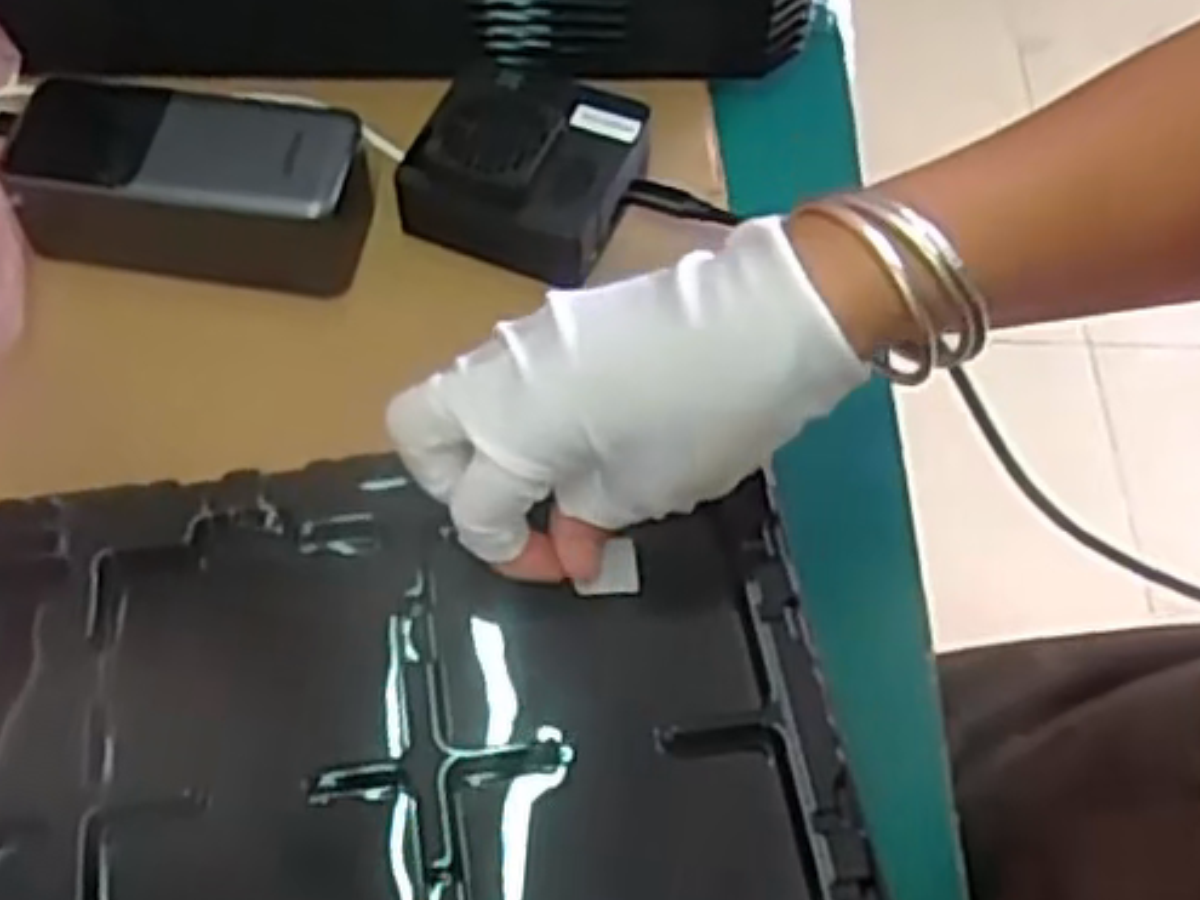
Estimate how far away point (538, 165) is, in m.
0.49
